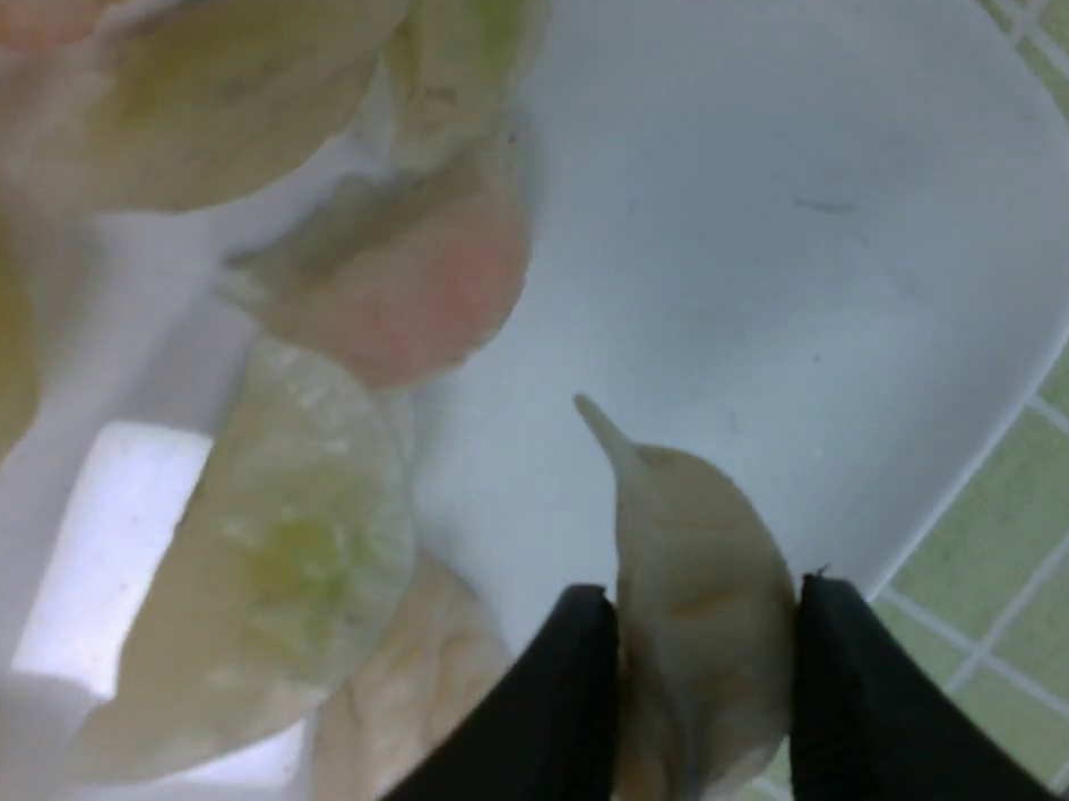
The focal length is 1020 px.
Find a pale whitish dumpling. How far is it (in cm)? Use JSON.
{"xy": [285, 570], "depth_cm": 13.8}
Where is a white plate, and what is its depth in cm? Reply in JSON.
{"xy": [812, 194], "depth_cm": 16.4}
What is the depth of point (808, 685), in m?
0.105
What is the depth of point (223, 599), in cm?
13.7
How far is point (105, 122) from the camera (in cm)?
12.1
